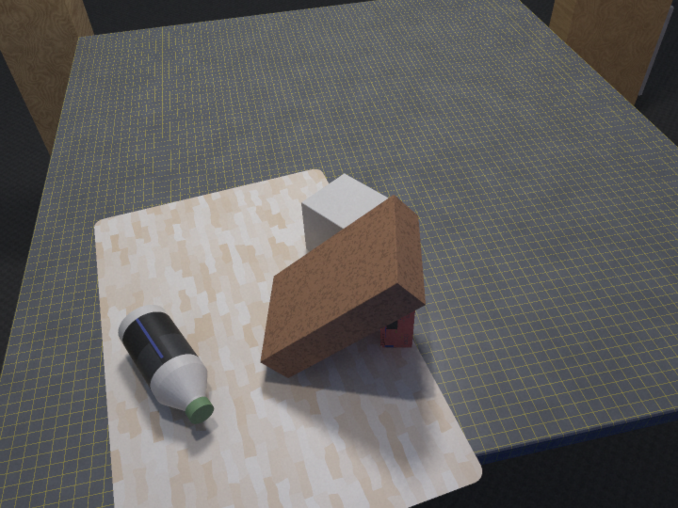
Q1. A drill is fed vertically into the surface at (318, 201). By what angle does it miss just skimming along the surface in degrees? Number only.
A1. 90

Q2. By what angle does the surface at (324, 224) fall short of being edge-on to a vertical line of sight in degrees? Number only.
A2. 0

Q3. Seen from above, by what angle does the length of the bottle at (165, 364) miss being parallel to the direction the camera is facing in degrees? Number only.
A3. 35

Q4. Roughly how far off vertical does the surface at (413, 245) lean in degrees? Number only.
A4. 42

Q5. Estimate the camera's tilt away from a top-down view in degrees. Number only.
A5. 45

